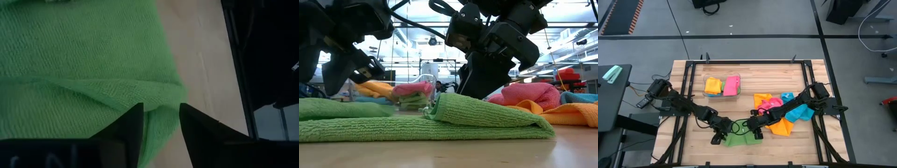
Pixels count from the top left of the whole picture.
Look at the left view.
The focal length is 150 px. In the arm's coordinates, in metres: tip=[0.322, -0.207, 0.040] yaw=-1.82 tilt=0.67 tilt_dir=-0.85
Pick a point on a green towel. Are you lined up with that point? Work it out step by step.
Green towel: at (161, 103)
Spot straight below the gripper: (141, 112)
Offset right in the picture ~ 0.015 m
Offset up in the picture ~ 0.008 m
Picture right, in the arm's axes = (cos(yaw), sin(yaw)) = (cos(-1.82), sin(-1.82)) = (-0.247, -0.969)
Picture up, in the arm's axes = (-sin(yaw), cos(yaw)) = (0.969, -0.247)
Move = offset right * picture right + offset up * picture up = 0.015 * (-0.247, -0.969) + 0.008 * (0.969, -0.247) = (0.004, -0.017) m
Target = tip + move = (0.322, -0.207) + (0.004, -0.017) = (0.326, -0.224) m
Distance to move = sqrt(0.004**2 + (-0.017)**2) = 0.017 m
Lined up (within 0.02 m)? 0.017 < 0.02, so yes
